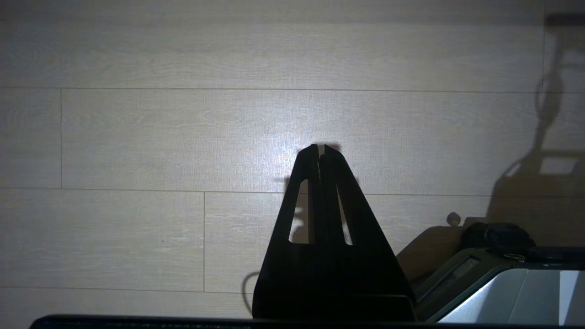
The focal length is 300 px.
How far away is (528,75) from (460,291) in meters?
0.464

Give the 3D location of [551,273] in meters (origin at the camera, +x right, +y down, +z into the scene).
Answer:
(0.280, 0.115, 0.320)

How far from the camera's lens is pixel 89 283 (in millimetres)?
585

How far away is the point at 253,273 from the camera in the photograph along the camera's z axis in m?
0.578

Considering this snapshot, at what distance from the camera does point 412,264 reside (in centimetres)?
57.3

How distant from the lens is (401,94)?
0.564m

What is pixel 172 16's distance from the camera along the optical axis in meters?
0.567

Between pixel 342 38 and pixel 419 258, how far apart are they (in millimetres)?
448

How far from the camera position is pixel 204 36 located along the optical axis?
56.7 centimetres

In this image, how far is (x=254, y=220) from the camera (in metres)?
0.574

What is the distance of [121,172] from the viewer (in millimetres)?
578

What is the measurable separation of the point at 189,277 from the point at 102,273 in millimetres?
177

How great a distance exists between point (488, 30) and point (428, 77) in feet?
0.469

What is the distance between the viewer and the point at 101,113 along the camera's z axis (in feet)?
1.888

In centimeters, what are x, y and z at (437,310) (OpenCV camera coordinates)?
(16.6, 16.4, 34.1)

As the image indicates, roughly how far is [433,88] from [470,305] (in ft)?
1.285

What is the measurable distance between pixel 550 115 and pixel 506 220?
0.706ft

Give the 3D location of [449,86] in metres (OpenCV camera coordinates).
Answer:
(0.296, -0.156, 0.562)
